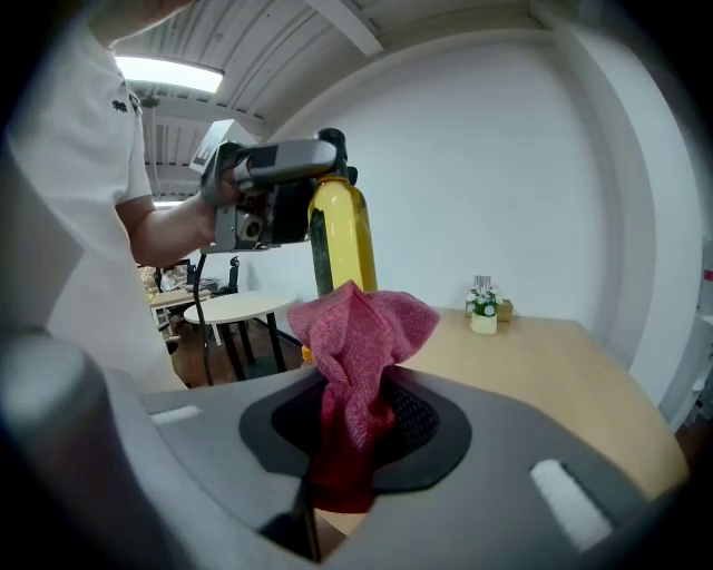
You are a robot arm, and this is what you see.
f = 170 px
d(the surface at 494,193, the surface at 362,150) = 885 mm
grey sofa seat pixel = Grey sofa seat not found
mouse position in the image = Not found
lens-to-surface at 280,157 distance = 107 mm
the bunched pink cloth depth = 89 mm
